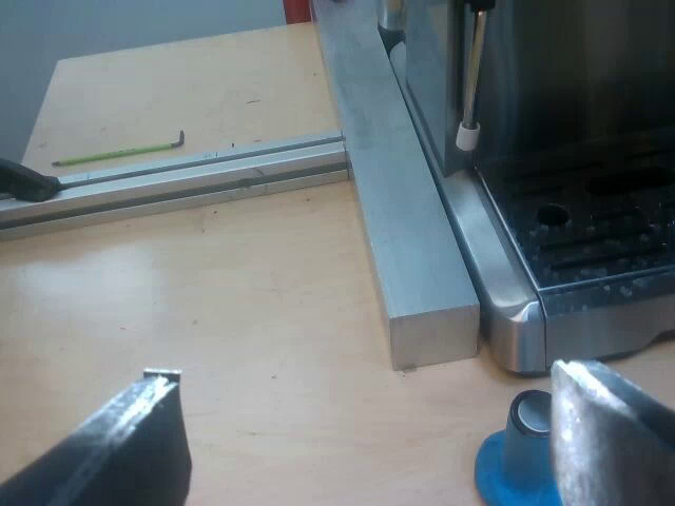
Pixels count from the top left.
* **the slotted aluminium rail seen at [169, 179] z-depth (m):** 0.485
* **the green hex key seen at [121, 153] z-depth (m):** 0.556
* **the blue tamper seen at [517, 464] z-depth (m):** 0.293
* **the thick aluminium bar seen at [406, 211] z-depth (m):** 0.402
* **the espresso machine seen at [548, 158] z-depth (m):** 0.414
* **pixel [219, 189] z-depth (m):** 0.499
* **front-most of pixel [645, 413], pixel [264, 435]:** pixel [645, 413]
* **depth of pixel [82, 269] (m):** 0.467
